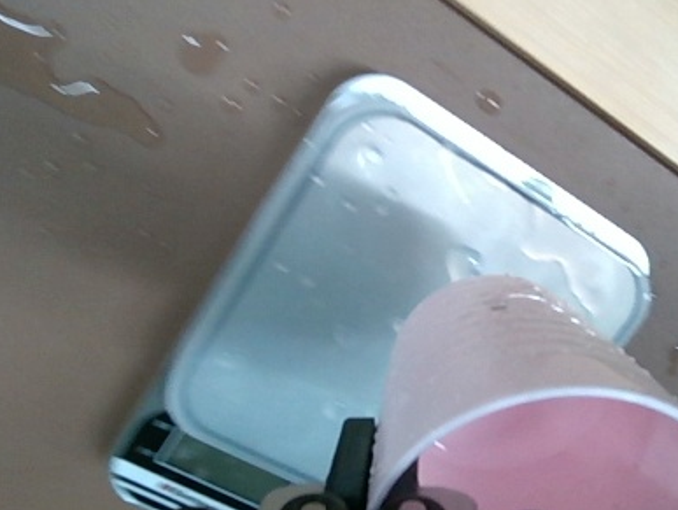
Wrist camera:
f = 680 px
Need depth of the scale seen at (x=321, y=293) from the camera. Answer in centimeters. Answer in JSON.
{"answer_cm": 24.7}
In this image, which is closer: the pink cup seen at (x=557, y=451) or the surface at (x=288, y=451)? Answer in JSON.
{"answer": "pink cup seen at (x=557, y=451)"}
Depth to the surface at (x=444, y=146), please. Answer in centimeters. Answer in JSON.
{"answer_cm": 22.9}
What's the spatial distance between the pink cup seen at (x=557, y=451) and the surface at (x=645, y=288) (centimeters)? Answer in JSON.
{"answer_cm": 9.1}
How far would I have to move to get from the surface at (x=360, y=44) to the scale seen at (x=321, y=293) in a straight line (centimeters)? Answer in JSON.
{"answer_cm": 9.4}
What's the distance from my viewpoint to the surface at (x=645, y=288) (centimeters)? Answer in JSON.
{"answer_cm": 25.3}
